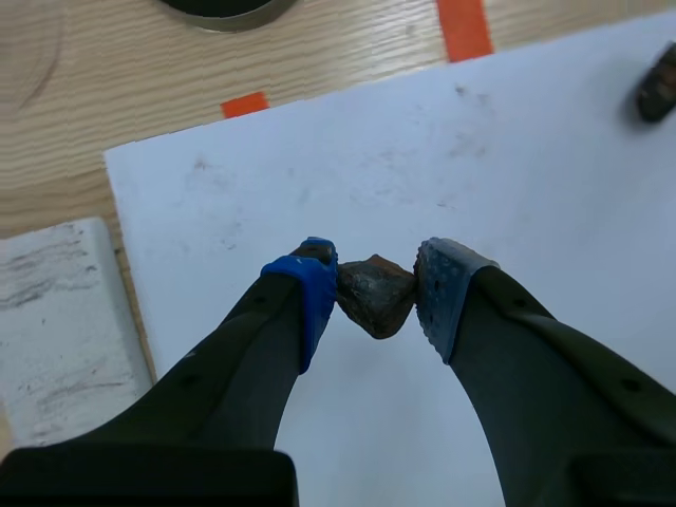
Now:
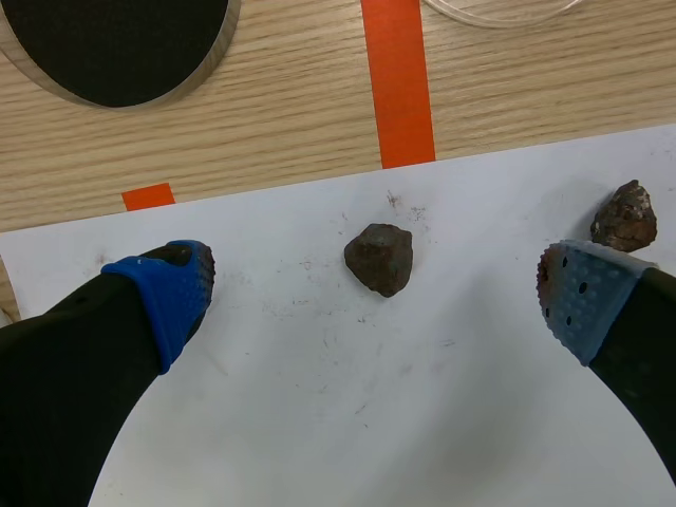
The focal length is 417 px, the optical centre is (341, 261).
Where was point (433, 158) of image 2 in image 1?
[492, 52]
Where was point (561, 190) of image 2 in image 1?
[605, 70]
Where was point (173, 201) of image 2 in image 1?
[267, 106]
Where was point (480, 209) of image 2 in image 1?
[536, 92]
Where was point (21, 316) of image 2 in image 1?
[123, 229]
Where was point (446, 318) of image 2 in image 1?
[518, 195]
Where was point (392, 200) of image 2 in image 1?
[459, 90]
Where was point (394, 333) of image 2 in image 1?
[472, 214]
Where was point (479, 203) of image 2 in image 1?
[535, 87]
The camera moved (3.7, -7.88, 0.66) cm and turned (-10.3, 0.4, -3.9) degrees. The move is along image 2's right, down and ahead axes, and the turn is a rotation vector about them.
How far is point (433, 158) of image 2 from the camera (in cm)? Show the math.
Match in image 1: (492, 52)
Lens distortion: small
Corrected for the turn = (492, 52) rotated by (10.3, -0.4, 3.9) degrees = (524, -39)
Shift in y = -39 - 158 = -197 px
Pixels from centre = -39 - 261 = -300 px
Depth = (focal length × move down - pixels from centre × move ahead) / shift = (417 × (-7.88) - (-300) × 0.66) / (-197) = (-3285.96 - (-198)) / (-197) = -3087.96 / (-197) = 15.7 cm
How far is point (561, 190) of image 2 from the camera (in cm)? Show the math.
Match in image 1: (605, 70)
Lens distortion: small
Corrected for the turn = (605, 70) rotated by (10.3, -0.4, 3.9) degrees = (644, -7)
Shift in y = -7 - 190 = -197 px
Pixels from centre = -7 - 261 = -268 px
Depth = (focal length × move down - pixels from centre × move ahead) / shift = (417 × (-7.88) - (-268) × 0.66) / (-197) = (-3285.96 - (-176.88)) / (-197) = -3109.08 / (-197) = 15.8 cm
